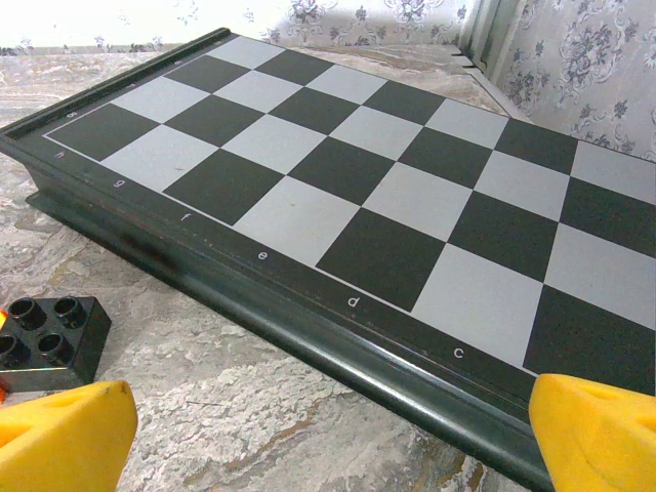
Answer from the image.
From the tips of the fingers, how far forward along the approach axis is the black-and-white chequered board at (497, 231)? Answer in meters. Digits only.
0.088
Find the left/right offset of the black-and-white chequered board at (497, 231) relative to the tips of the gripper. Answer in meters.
right: 0.072
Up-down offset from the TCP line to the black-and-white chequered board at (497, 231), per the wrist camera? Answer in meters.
up: 0.005
